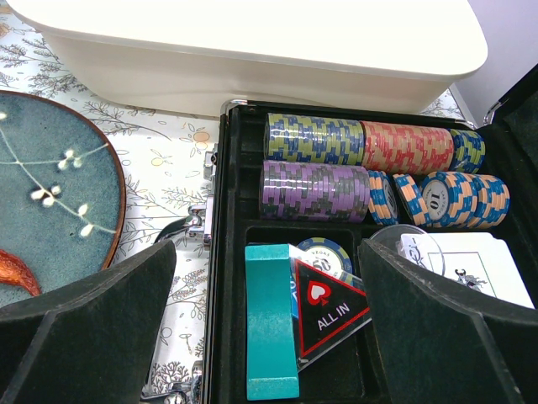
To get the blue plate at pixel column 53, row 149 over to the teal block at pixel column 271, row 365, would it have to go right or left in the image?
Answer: right
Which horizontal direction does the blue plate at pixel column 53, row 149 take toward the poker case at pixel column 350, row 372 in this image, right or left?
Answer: right
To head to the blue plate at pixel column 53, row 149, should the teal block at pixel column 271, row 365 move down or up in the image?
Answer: up
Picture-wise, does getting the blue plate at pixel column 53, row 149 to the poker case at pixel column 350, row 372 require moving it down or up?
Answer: down
